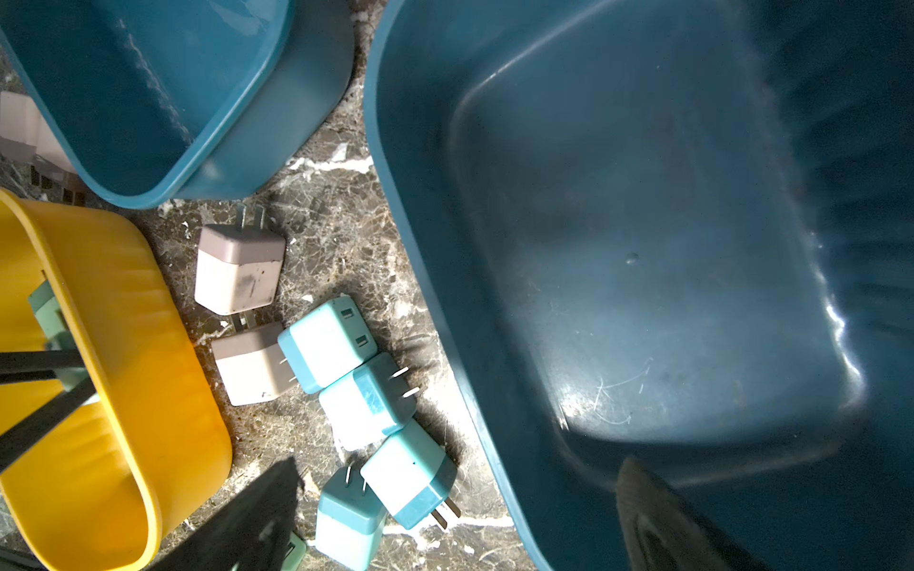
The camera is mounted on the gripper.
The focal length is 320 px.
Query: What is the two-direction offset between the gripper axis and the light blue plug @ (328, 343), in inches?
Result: left by 2.9 in and down by 0.9 in
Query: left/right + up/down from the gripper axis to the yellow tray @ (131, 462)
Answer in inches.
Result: left by 7.5 in and down by 3.2 in
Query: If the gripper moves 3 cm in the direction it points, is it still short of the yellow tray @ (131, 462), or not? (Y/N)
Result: Y
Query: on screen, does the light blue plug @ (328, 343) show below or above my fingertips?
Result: above
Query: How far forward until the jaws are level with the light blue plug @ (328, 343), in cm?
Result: 9.2 cm
